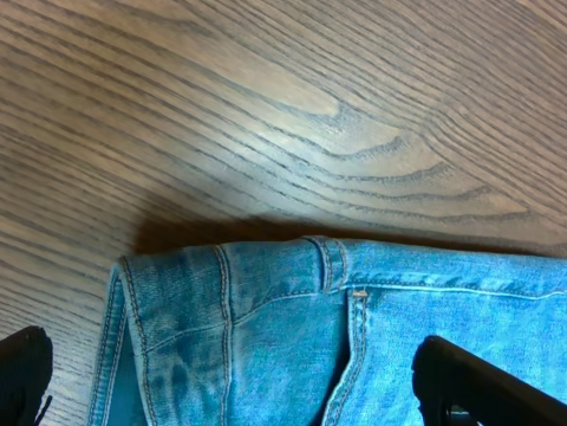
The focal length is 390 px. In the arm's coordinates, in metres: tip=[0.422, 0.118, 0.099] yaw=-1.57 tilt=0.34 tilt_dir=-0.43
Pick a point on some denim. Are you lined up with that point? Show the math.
Denim: pixel (264, 333)
Spot straight below the gripper: (208, 266)
Offset right in the picture ≈ 0.027 m
Offset up in the picture ≈ -0.035 m
Picture right, in the arm's axes = (cos(yaw), sin(yaw)) = (cos(-1.57), sin(-1.57)) = (0.001, -1.000)
Picture up, in the arm's axes = (-sin(yaw), cos(yaw)) = (1.000, 0.001)
Move = offset right × picture right + offset up × picture up = 0.027 × (0.001, -1.000) + (-0.035) × (1.000, 0.001) = (-0.035, -0.027) m
New position = tip + move = (0.422, 0.118) + (-0.035, -0.027) = (0.387, 0.091) m
Length of the move = √((-0.035)² + (-0.027)²) = 0.044 m
Lined up (within 0.02 m)? 0.044 ≥ 0.02, so no
